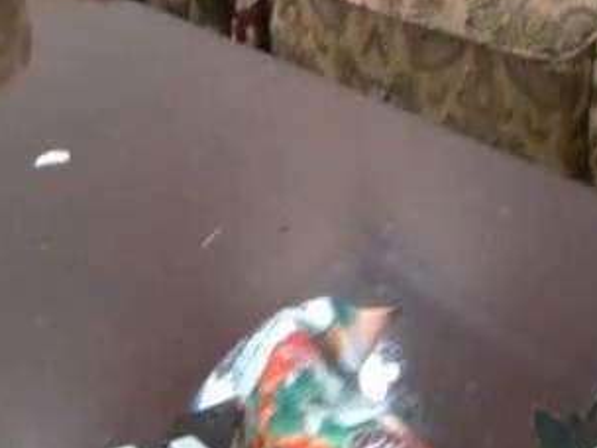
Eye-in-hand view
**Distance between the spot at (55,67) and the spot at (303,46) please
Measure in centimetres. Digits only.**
51.4

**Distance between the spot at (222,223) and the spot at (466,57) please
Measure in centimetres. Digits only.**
52.0

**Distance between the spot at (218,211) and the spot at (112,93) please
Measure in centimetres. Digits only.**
18.1

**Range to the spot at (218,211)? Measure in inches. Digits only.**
15.8

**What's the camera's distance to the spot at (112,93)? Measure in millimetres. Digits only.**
533

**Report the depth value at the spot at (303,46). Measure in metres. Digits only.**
1.037

